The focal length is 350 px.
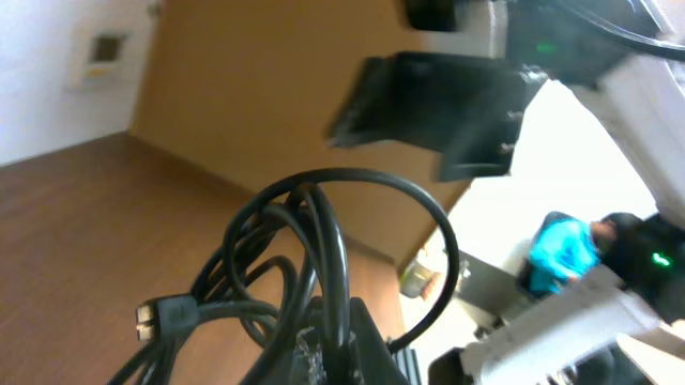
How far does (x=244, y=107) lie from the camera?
866 mm

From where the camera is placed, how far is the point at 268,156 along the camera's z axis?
90.8cm

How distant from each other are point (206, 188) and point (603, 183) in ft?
8.81

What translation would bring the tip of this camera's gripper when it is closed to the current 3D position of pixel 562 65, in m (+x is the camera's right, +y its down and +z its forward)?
(0.176, -0.135, 0.179)

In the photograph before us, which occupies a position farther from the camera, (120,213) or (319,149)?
(319,149)

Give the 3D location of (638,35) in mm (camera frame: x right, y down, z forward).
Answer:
(218, -117, 255)

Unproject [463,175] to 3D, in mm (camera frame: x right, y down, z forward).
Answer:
(71, -10, 205)

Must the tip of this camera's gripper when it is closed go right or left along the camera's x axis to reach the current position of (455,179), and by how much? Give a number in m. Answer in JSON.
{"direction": "right", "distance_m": 0.066}

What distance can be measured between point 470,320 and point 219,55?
275.2 cm

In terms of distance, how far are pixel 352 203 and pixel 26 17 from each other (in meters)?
0.72

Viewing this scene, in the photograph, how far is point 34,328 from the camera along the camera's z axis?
39.1 centimetres

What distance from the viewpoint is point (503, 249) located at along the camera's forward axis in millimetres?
2712

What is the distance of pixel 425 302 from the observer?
259.1 centimetres

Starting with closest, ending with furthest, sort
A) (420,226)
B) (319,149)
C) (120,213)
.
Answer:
(120,213), (319,149), (420,226)

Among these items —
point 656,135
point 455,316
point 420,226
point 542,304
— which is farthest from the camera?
point 455,316

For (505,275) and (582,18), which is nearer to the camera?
(582,18)

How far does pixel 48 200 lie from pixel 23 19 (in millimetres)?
275

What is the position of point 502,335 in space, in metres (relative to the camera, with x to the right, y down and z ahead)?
(0.190, 0.169, 0.411)

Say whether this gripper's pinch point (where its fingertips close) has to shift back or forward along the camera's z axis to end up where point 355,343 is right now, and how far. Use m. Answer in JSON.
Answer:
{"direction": "back", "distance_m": 0.027}

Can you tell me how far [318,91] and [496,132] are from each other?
2.229ft

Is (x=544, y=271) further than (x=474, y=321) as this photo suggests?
No

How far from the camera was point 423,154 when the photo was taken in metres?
0.87

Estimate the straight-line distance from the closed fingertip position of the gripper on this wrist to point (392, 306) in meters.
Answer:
0.72

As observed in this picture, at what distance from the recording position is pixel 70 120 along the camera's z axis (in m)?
0.69

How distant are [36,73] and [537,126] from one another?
256.7 centimetres

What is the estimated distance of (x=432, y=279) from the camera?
2506mm

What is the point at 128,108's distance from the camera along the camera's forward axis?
867mm
